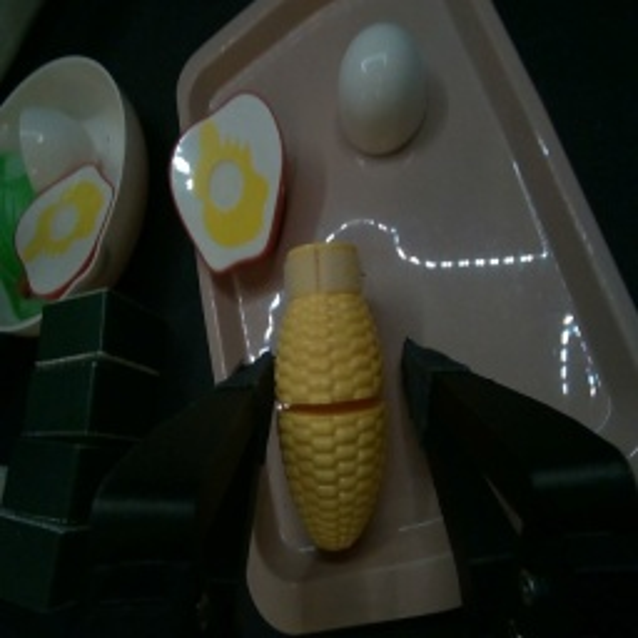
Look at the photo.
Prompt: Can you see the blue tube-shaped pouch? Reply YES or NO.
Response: NO

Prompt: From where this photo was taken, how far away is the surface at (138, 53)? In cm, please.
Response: roughly 26.4cm

